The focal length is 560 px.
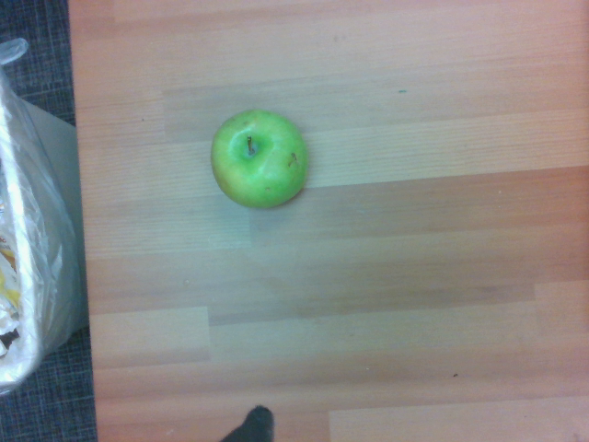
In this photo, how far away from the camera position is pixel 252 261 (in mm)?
424

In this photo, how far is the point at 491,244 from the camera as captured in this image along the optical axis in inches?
16.49

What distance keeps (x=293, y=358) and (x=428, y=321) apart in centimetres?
10.5

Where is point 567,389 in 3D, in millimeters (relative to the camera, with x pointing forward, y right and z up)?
(412, 199, -127)

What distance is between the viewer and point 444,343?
0.416 meters

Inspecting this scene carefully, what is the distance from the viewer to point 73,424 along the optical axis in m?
1.024

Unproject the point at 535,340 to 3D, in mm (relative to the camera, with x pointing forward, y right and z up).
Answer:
(414, 176, -92)

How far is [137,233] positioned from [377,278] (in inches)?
7.34

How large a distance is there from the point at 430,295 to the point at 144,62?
28.1cm

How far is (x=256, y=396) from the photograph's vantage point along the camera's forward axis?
41.9 centimetres

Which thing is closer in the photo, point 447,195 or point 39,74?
point 447,195

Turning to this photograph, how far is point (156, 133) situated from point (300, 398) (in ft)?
0.748

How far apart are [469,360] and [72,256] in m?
0.394

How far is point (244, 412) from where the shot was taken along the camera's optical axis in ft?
1.372

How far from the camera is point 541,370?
1.355ft

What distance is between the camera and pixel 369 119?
42.6 cm

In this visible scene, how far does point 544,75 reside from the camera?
42.3 centimetres

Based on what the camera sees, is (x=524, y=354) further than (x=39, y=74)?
No

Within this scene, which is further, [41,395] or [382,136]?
[41,395]

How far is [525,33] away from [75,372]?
3.066 feet

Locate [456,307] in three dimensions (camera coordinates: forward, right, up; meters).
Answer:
(0.417, 0.120, -0.068)
